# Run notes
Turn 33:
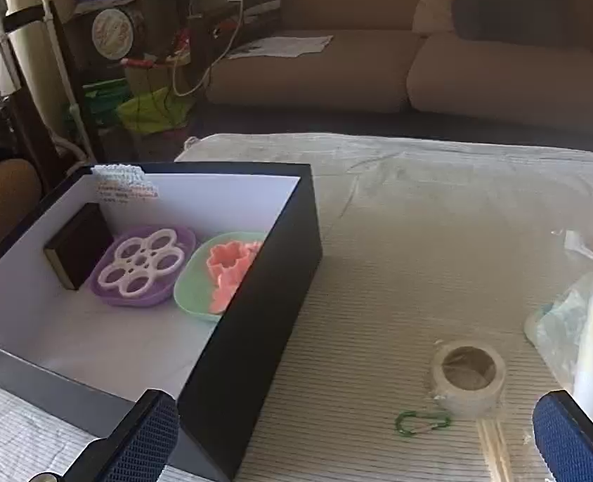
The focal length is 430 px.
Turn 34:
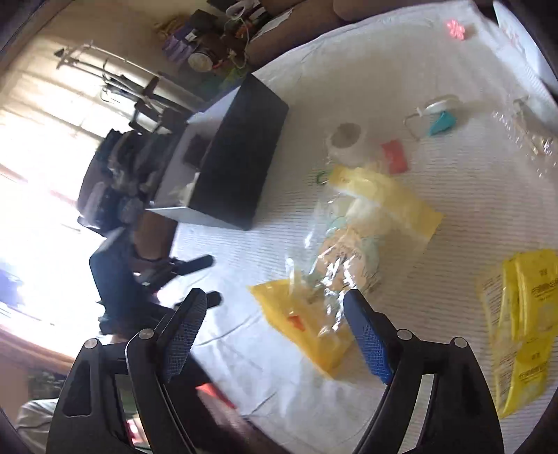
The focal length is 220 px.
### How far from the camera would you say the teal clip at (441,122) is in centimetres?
17.1

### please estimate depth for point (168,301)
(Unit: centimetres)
52.0

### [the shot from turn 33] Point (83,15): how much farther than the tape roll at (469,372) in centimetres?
126.5

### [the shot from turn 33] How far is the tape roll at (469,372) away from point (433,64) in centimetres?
98.0

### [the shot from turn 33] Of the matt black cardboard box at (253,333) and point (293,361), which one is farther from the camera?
point (293,361)

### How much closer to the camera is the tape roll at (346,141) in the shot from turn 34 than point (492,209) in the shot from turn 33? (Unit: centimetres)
27.0

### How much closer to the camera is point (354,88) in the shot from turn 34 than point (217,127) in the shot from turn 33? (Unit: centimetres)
103.0

